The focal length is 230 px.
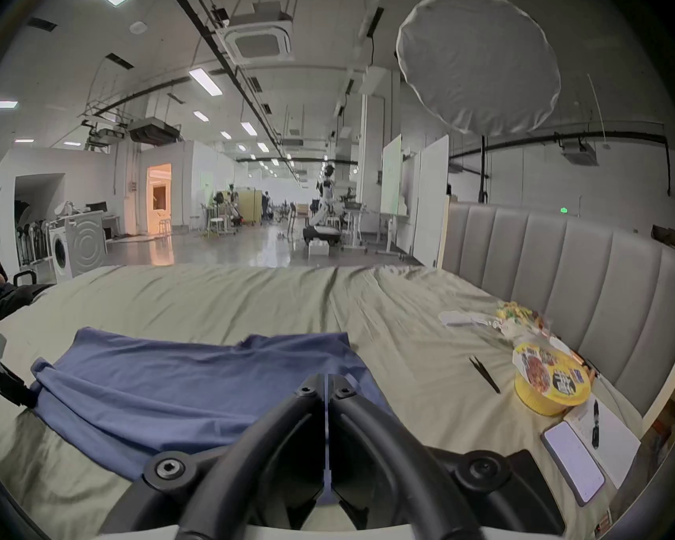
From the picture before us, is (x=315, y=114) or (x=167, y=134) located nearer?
(x=167, y=134)

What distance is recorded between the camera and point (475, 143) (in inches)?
261.91

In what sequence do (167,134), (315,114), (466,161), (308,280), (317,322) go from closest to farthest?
(317,322), (308,280), (167,134), (315,114), (466,161)

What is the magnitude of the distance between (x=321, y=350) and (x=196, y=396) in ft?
0.728

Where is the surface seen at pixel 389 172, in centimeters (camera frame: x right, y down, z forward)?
(98.4, -182.8, 390.4)

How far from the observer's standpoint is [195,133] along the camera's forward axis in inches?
224.65

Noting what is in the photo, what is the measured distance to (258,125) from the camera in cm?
634.4

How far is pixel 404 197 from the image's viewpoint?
383.1cm

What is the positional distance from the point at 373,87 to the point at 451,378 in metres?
5.129

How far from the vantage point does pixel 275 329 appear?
466 millimetres

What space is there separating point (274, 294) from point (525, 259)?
81.7 centimetres

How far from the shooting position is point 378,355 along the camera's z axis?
40.5cm

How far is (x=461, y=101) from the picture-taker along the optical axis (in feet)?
2.685

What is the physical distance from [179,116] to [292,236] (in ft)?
19.295

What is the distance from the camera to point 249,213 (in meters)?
6.845

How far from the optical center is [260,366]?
0.332 m

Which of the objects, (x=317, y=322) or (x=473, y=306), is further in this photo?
(x=473, y=306)

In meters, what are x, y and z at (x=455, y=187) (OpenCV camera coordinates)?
(4.681, -3.294, 7.834)

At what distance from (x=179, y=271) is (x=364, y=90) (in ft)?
16.643

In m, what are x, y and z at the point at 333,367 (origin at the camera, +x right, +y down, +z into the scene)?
(-0.005, 0.156, 0.337)

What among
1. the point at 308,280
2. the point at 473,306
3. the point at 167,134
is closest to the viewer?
the point at 473,306

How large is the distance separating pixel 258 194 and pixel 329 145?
301.3 centimetres

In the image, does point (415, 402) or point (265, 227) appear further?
point (265, 227)
